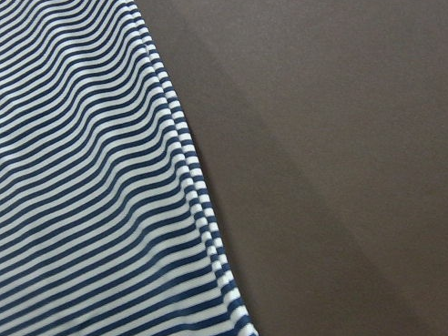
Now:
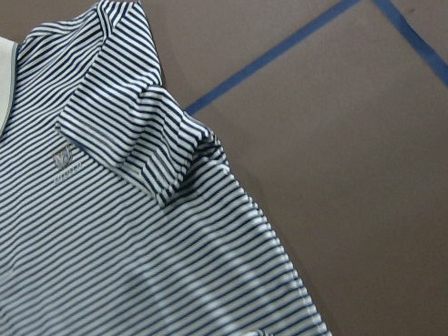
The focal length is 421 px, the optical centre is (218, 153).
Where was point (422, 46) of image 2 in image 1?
out of view
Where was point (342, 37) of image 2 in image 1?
out of view
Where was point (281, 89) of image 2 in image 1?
out of view
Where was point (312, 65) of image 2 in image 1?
out of view
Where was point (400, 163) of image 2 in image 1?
out of view
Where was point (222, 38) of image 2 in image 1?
out of view
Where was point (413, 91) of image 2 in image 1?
out of view
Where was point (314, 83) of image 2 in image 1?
out of view
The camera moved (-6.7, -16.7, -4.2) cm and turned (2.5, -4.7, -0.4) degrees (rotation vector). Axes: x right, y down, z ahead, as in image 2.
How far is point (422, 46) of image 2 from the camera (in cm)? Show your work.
In image 1: out of view, so can't triangulate
Depth ≈ 31.1 cm
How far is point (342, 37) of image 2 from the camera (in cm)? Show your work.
In image 1: out of view, so can't triangulate
Depth ≈ 33.5 cm
